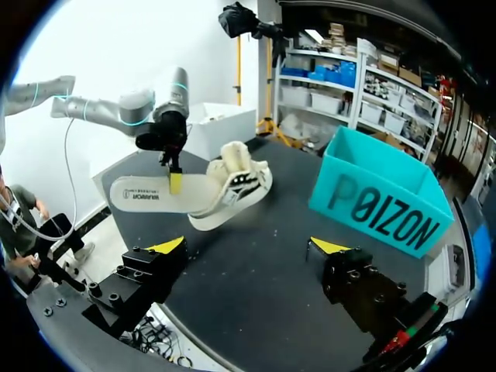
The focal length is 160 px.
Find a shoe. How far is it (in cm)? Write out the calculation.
Pixel: (245, 178)
Edges: (197, 229), (253, 160)
Size in pixels = √((253 - 197)² + (229 - 160)²) = 89 px
Actual size ≈ 20.4 cm
Depth = focal length × actual size / size in pixels = 160 × 20.4 / 89 = 36.7 cm
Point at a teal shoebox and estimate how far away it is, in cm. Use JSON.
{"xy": [373, 187], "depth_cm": 26.4}
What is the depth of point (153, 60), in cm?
101.1
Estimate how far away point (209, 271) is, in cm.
27.1
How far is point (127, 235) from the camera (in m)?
0.318
